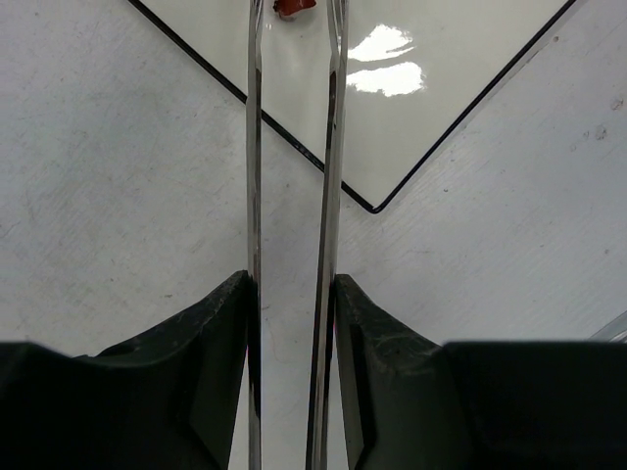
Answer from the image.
Less than 14 cm between the lens and pixel (x=24, y=24)? Write 1 for yes and 0 for no.

0

Need depth of pixel (x=18, y=177) from the camera. Give it in centimetres.

20.9

What's the range from the camera to pixel (x=264, y=186), in centimetres?

21.1

Estimate how far from the lens pixel (x=378, y=438) is. Give it in centimetres.

6.4

